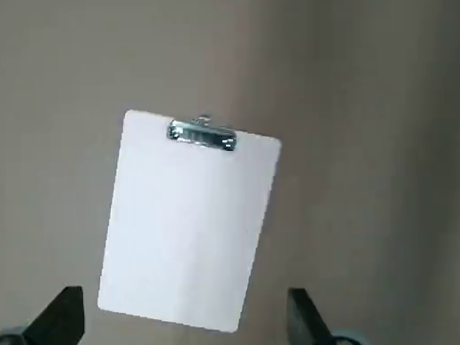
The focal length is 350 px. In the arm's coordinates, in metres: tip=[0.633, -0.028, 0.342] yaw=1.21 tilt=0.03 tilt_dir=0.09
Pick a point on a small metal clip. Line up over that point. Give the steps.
Small metal clip: pixel (196, 131)
Going straight down, the gripper lands at: (200, 178)
Offset right in the picture ≈ -0.006 m
Offset up in the picture ≈ 0.066 m
Picture right, in the arm's axes = (cos(yaw), sin(yaw)) = (cos(1.21), sin(1.21)) = (0.353, 0.936)
Picture up, in the arm's axes = (-sin(yaw), cos(yaw)) = (-0.936, 0.353)
Move = offset right × picture right + offset up × picture up = -0.006 × (0.353, 0.936) + 0.066 × (-0.936, 0.353) = (-0.064, 0.018) m
New position = tip + move = (0.633, -0.028) + (-0.064, 0.018) = (0.569, -0.010) m
Length of the move = √((-0.064)² + 0.018²) = 0.066 m
Lined up to begin with (within 0.02 m)? 0.066 ≥ 0.02, so no
